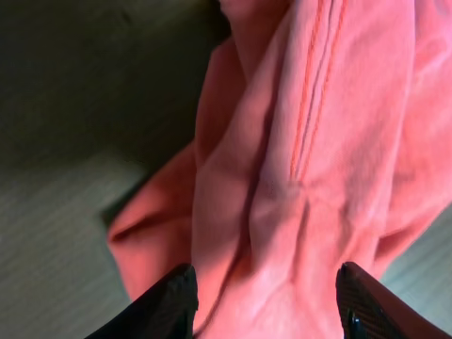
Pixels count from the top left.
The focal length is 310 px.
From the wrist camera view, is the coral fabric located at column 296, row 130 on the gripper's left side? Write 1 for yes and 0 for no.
0

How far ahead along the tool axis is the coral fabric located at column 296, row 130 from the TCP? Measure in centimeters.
approximately 3.5 cm

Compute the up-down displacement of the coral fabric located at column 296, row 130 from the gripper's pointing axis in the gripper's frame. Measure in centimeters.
up: 3.6 cm

